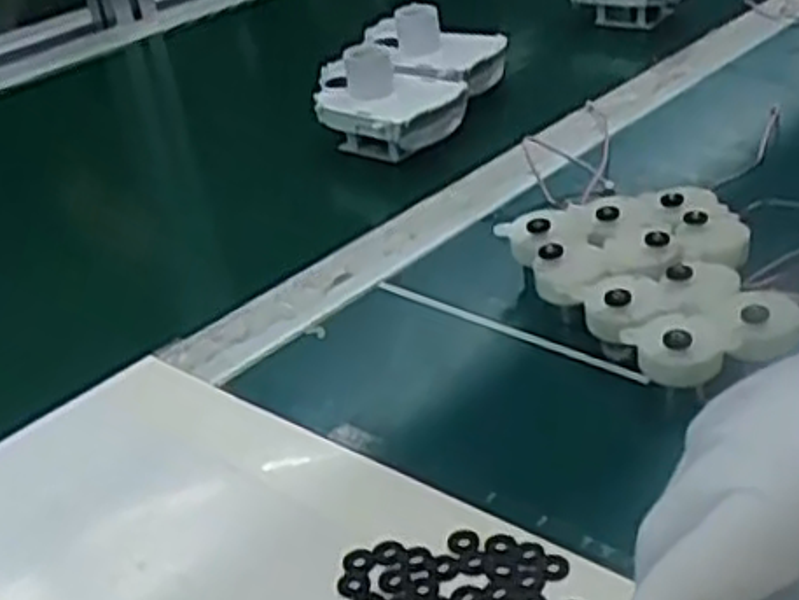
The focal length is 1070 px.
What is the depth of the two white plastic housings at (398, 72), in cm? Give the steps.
Endpoints: (357, 156), (501, 33)
Physical size ≈ 11.6 cm
Size in pixels = √((501 - 357)² + (156 - 33)²) = 189 px
Depth = focal length × physical size / size in pixels = 1070 × 11.6 / 189 = 65.7 cm
